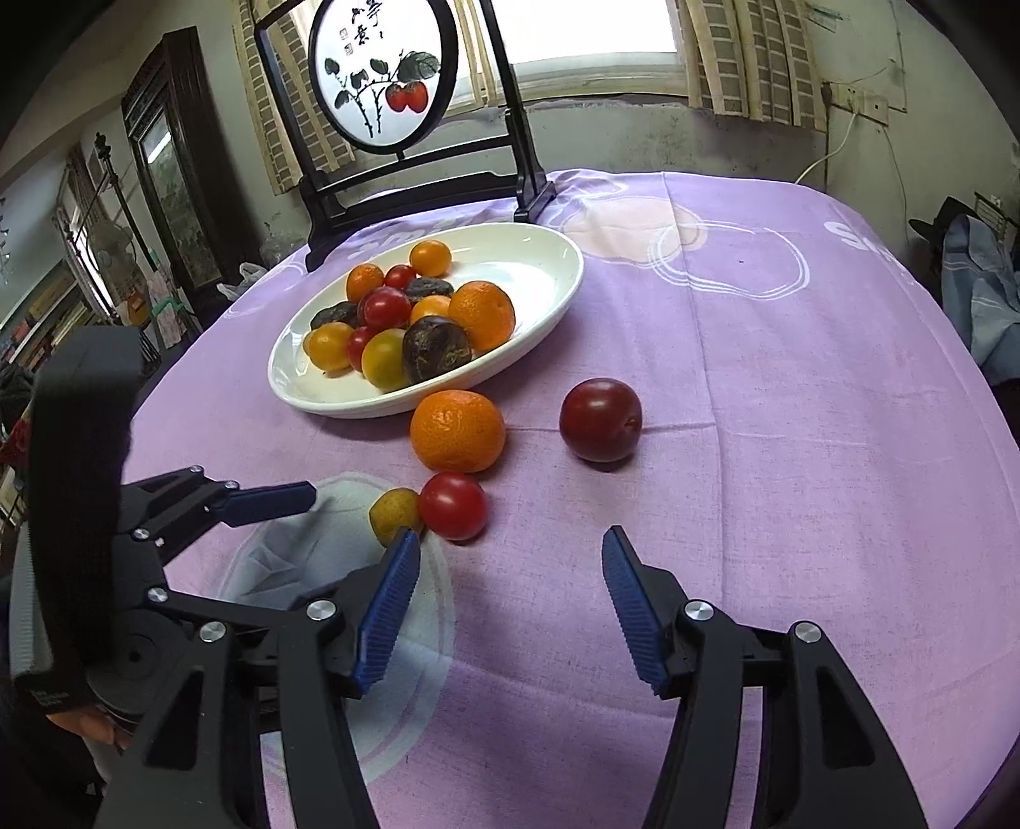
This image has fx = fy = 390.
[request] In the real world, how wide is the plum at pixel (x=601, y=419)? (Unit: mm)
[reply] about 39 millimetres
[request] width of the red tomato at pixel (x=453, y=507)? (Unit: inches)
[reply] about 1.2 inches
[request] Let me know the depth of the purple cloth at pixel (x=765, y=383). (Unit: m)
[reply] about 0.189 metres
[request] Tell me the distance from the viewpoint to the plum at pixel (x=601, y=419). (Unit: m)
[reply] about 0.166 metres
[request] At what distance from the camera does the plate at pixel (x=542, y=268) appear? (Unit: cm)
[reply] about 29.9 centimetres
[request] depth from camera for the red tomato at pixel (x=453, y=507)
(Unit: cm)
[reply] about 16.1 centimetres
